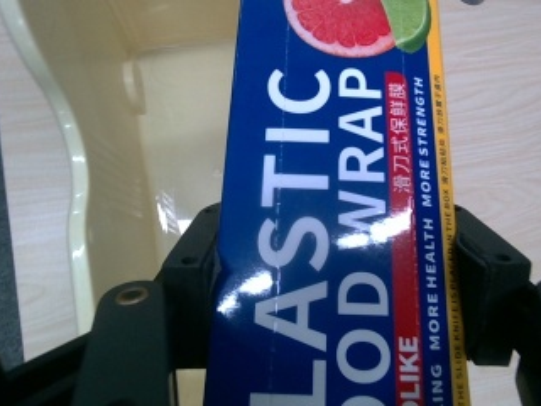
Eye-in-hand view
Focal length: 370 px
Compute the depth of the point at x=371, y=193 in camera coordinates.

About 8.4 cm

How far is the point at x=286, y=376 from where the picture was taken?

About 7.4 cm

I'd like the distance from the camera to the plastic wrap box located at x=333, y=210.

About 8.3 cm

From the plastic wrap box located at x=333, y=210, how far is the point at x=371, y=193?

About 1.0 cm

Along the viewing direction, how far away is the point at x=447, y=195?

About 8.4 cm

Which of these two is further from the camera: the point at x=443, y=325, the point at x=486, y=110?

The point at x=486, y=110

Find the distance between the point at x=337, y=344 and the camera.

About 7.5 cm

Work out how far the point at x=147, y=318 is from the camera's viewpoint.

About 6.4 cm

